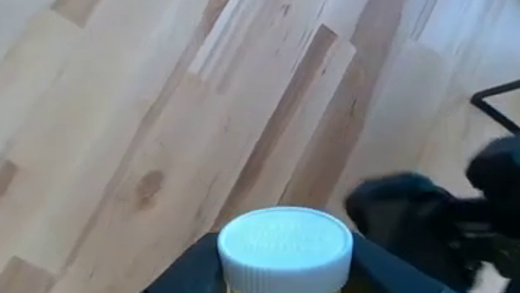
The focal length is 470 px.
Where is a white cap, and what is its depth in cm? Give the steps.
Location: (283, 243)
Edges: (220, 254), (351, 254)
Size in the image = 351 - 220 = 131 px
Physical size ≈ 2.5 cm
Depth = focal length * physical size / size in the image = 470 * 2.5 / 131 = 9.0 cm
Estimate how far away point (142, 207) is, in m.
0.399
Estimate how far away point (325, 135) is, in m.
0.450
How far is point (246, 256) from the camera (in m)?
0.089
